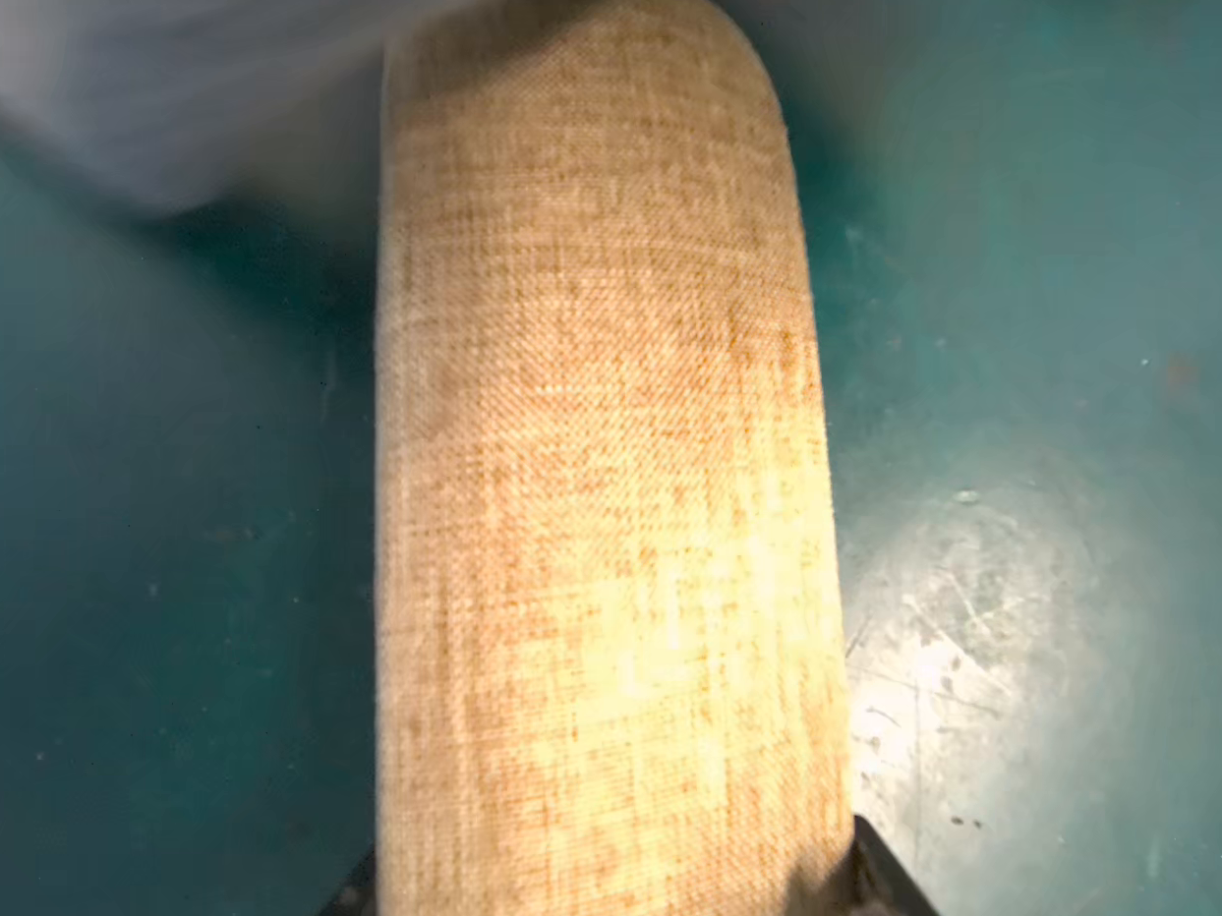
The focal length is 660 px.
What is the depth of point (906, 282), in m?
0.124
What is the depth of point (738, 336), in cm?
8.3
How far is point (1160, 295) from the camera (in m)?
0.128
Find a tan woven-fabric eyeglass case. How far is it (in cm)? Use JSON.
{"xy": [616, 707], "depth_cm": 7.0}
